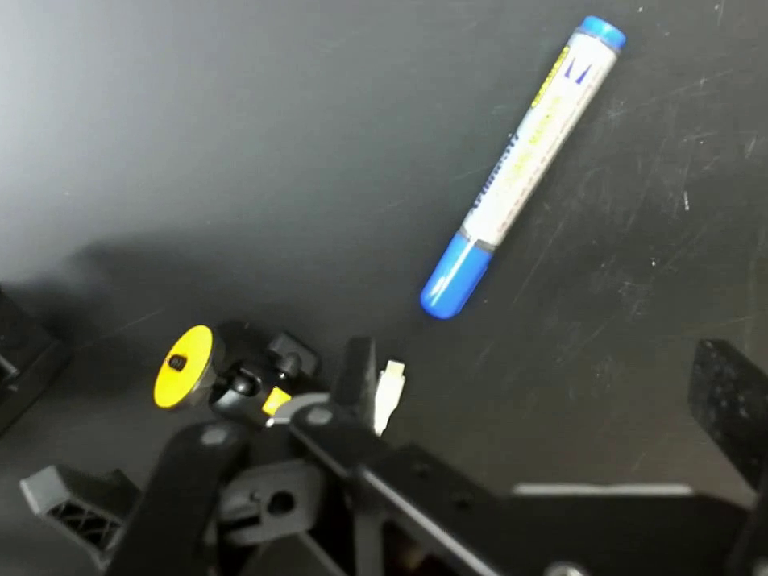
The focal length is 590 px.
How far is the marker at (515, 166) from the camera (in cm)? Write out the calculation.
Physical size ≈ 1.9 cm
Edge pixels: (500, 157), (540, 181)
Size in pixels = √((540 - 500)² + (181 - 157)²) = 47 px
Distance = focal length × physical size / size in pixels = 590 × 1.9 / 47 = 23.9 cm
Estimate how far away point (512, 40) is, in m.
0.228
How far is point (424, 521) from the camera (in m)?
0.082
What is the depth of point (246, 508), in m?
0.108
